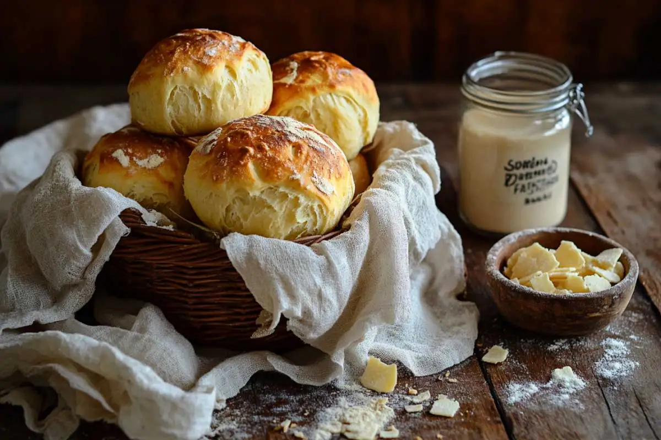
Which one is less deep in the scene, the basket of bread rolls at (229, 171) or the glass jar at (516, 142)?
It looks like the basket of bread rolls is nearer.
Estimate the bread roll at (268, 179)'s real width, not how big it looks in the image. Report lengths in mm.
100 mm
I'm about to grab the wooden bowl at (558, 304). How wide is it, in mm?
Something like 92 mm.
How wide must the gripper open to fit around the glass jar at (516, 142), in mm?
Best guess: 96 mm.
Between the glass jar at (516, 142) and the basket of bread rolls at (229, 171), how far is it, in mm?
approx 254 mm
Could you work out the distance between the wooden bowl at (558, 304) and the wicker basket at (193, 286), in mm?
About 228 mm, straight-line.
